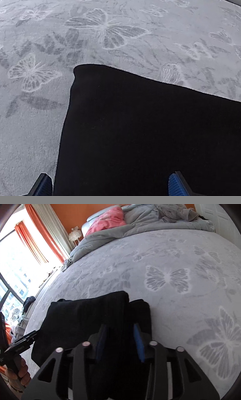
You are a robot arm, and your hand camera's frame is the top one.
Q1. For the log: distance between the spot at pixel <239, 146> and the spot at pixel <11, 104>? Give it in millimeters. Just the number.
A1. 243

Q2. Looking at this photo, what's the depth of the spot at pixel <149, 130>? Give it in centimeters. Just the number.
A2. 16.0

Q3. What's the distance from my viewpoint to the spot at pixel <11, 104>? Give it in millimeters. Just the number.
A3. 210

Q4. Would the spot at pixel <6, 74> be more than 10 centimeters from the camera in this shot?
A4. yes

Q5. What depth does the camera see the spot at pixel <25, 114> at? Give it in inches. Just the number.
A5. 8.0

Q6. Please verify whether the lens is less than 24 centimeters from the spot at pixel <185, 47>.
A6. no

